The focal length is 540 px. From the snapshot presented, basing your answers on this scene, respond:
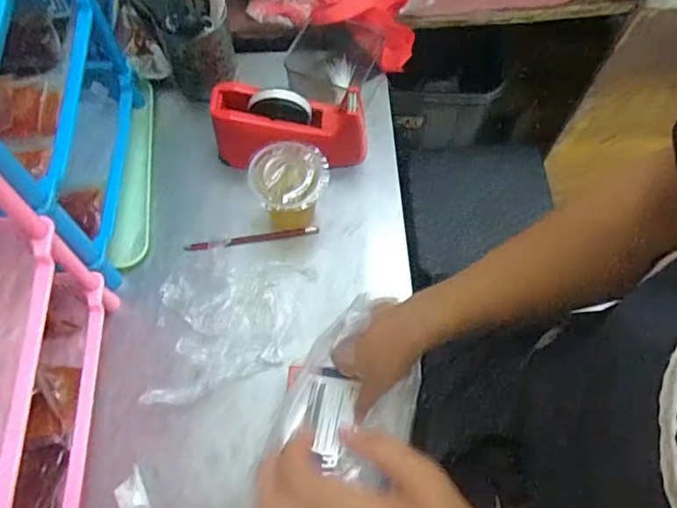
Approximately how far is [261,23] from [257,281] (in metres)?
0.403

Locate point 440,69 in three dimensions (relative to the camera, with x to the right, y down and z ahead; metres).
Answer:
(0.190, -0.344, 1.014)

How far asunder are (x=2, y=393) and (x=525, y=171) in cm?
93.6

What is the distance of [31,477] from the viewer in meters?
0.557

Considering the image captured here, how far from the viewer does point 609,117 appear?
1.049 metres

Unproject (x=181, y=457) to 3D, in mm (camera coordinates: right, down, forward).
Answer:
(-176, 229, 612)

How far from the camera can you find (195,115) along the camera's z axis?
0.834m

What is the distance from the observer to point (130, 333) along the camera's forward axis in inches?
26.30

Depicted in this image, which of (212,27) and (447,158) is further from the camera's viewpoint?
(447,158)

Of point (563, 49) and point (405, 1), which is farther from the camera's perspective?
point (563, 49)

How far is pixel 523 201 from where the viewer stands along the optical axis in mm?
1049

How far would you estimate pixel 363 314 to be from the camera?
1.613ft

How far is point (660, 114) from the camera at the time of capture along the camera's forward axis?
1.021 meters

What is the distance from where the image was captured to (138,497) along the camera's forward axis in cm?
57.3

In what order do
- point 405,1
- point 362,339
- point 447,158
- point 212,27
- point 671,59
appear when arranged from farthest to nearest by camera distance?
1. point 447,158
2. point 671,59
3. point 405,1
4. point 212,27
5. point 362,339

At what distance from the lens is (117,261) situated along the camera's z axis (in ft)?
2.265

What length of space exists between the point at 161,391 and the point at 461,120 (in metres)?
0.812

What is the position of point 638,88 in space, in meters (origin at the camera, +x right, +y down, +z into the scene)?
(0.539, -0.298, 0.975)

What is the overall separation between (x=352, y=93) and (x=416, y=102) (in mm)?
441

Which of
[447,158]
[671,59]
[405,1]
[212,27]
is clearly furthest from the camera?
[447,158]

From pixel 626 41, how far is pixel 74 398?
3.104ft

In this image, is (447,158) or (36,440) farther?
(447,158)

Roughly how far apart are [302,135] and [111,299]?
31.3 cm
